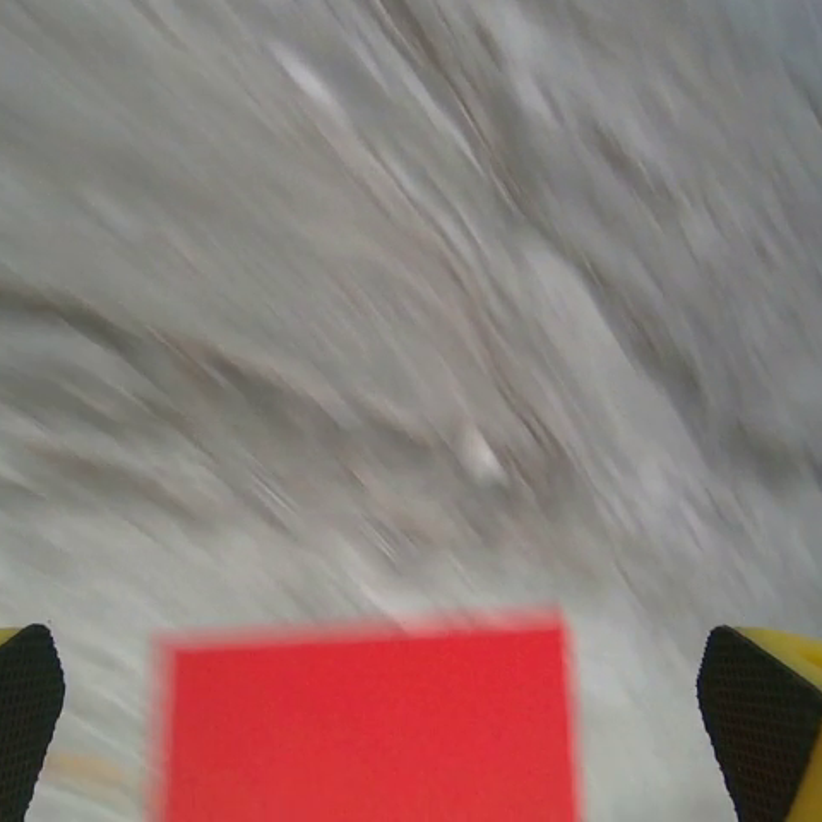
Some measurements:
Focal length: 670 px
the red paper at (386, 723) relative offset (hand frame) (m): 0.004 right; 0.139 down; 0.105 forward
